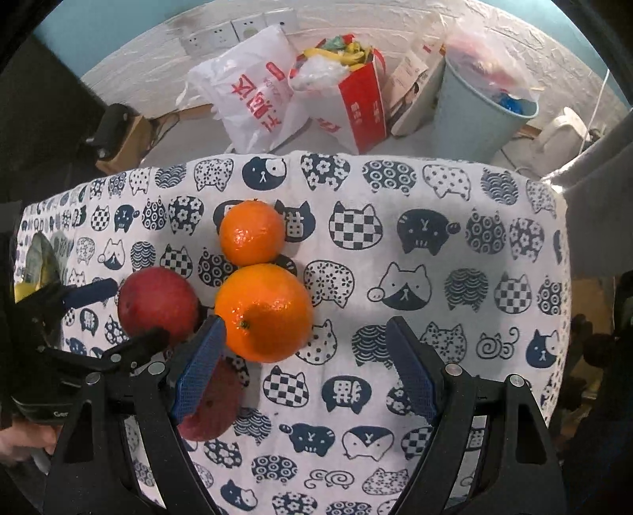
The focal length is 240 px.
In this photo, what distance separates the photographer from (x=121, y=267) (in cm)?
21.4

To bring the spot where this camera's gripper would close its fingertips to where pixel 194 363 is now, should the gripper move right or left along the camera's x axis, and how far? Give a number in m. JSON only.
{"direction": "left", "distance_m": 0.043}

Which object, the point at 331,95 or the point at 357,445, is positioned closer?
the point at 357,445

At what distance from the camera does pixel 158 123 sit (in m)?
0.759

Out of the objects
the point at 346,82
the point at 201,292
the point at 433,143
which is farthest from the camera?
the point at 433,143

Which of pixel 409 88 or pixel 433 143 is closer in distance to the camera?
pixel 409 88

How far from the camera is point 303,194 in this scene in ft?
0.608

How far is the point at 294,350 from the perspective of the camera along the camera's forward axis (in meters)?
0.148

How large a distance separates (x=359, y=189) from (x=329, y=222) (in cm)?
3.3

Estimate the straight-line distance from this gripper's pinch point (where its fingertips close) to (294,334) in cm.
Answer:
1.8

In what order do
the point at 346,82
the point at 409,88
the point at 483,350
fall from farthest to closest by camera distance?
1. the point at 409,88
2. the point at 346,82
3. the point at 483,350

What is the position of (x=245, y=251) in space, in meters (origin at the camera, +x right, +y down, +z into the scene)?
(-0.040, -0.003, 0.158)

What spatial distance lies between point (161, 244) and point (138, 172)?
3.61 inches

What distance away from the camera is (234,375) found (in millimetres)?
159

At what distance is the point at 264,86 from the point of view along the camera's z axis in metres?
0.474

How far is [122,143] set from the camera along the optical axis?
0.646 meters

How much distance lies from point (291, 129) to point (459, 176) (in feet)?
1.805

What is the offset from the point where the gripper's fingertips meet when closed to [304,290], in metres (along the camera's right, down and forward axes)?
(-0.002, -0.015, 0.024)

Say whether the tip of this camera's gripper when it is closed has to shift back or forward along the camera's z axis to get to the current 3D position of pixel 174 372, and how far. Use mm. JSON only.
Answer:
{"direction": "back", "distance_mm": 59}

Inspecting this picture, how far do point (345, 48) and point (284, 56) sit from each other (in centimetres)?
15.0

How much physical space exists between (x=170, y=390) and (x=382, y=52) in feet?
2.326

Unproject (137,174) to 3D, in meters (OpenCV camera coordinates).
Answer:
(-0.188, -0.091, 0.214)

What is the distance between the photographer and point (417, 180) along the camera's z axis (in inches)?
6.39

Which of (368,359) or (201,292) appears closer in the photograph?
(368,359)

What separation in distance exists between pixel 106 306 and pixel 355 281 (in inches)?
10.68

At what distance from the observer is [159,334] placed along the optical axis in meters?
0.137

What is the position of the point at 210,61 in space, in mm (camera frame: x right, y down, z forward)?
(-238, -483, 427)
